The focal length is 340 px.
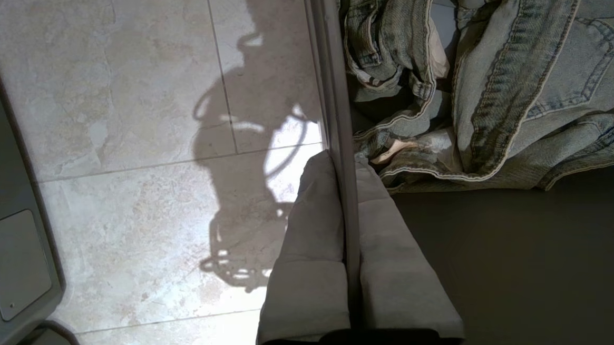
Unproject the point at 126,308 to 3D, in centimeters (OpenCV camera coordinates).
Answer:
(-37.8, 28.5, 70.3)

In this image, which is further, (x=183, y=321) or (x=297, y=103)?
(x=183, y=321)

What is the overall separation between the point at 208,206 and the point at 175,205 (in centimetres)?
6.4

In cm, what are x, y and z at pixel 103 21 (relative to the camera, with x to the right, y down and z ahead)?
(-35.6, -26.2, 59.8)

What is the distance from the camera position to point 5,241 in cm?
57.3

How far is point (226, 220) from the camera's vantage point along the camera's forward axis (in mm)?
625

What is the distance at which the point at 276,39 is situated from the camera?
564mm

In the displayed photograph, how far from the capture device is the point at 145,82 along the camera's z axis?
0.610 meters

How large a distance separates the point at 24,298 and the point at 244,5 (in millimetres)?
655

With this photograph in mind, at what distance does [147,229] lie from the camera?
646mm

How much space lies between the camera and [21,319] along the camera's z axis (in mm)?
608

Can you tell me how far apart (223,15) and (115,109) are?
260mm

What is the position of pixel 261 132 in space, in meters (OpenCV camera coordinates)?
(-0.077, -0.066, 0.576)

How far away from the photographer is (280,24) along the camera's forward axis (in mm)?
567

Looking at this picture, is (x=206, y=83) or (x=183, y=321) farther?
(x=183, y=321)

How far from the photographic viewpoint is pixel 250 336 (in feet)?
2.268

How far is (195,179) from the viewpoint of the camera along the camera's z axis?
608 mm

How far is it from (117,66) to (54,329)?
585 millimetres

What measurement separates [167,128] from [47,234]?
340mm

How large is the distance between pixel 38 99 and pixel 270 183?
0.461 m
